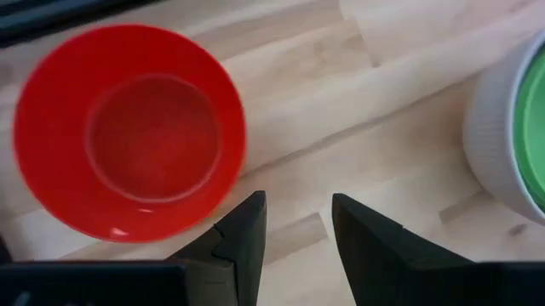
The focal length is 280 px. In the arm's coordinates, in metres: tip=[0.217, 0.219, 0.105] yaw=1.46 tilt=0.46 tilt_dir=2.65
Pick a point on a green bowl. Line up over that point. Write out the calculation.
Green bowl: pixel (529, 127)
Going straight down, the gripper lands at: (265, 192)
Error right in the image: about 0.155 m
Error up in the image: about 0.040 m
Image right, in the arm's axes = (cos(yaw), sin(yaw)) = (cos(1.46), sin(1.46)) = (0.111, 0.994)
Image up, in the arm's axes = (-sin(yaw), cos(yaw)) = (-0.994, 0.111)
Move = error right * image right + error up * image up = 0.155 * (0.111, 0.994) + 0.040 * (-0.994, 0.111) = (-0.023, 0.159) m
New position = tip + move = (0.217, 0.219) + (-0.023, 0.159) = (0.194, 0.378) m
Length of the move = sqrt((-0.023)^2 + 0.159^2) = 0.161 m
Already lined up (within 0.02 m)? 0.161 >= 0.02, so no
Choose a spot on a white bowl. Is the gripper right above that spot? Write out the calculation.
White bowl: pixel (489, 147)
Going straight down, the gripper lands at: (265, 192)
Error right in the image: about 0.136 m
Error up in the image: about 0.029 m
Image right, in the arm's axes = (cos(yaw), sin(yaw)) = (cos(1.46), sin(1.46)) = (0.111, 0.994)
Image up, in the arm's axes = (-sin(yaw), cos(yaw)) = (-0.994, 0.111)
Move = error right * image right + error up * image up = 0.136 * (0.111, 0.994) + 0.029 * (-0.994, 0.111) = (-0.014, 0.138) m
New position = tip + move = (0.217, 0.219) + (-0.014, 0.138) = (0.203, 0.357) m
Length of the move = sqrt((-0.014)^2 + 0.138^2) = 0.139 m
Lined up (within 0.02 m)? 0.139 >= 0.02, so no
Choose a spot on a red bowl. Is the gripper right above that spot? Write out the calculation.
Red bowl: pixel (131, 130)
Going straight down, the gripper lands at: (265, 192)
Error right in the image: about -0.093 m
Error up in the image: about 0.044 m
Image right, in the arm's axes = (cos(yaw), sin(yaw)) = (cos(1.46), sin(1.46)) = (0.111, 0.994)
Image up, in the arm's axes = (-sin(yaw), cos(yaw)) = (-0.994, 0.111)
Move = error right * image right + error up * image up = -0.093 * (0.111, 0.994) + 0.044 * (-0.994, 0.111) = (-0.054, -0.088) m
New position = tip + move = (0.217, 0.219) + (-0.054, -0.088) = (0.163, 0.131) m
Length of the move = sqrt((-0.054)^2 + (-0.088)^2) = 0.103 m
Lined up (within 0.02 m)? 0.103 >= 0.02, so no
